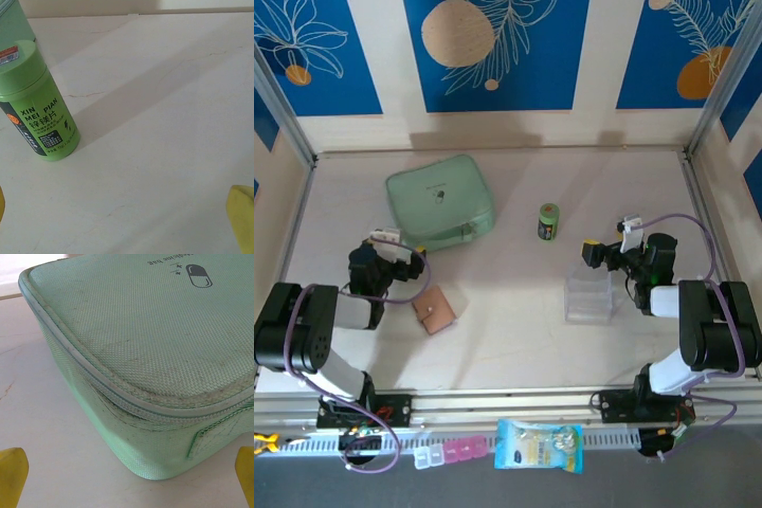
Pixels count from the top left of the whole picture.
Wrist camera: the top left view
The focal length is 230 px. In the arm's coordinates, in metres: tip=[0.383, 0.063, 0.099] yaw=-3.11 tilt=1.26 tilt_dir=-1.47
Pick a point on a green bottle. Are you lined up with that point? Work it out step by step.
Green bottle: at (30, 101)
Where the gripper would land if lowered vertically: (140, 252)
Offset right in the picture ≈ -0.069 m
Offset up in the picture ≈ 0.088 m
Picture right, in the arm's axes = (cos(yaw), sin(yaw)) = (cos(-3.11), sin(-3.11)) = (-1.000, -0.032)
Picture up, in the arm's axes = (-sin(yaw), cos(yaw)) = (0.032, -1.000)
Move = offset right × picture right + offset up × picture up = -0.069 × (-1.000, -0.032) + 0.088 × (0.032, -1.000) = (0.072, -0.086) m
New position = tip + move = (0.383, 0.063) + (0.072, -0.086) = (0.455, -0.023) m
Distance to move = √(0.072² + (-0.086)²) = 0.112 m
Lined up (within 0.02 m)? 0.112 ≥ 0.02, so no
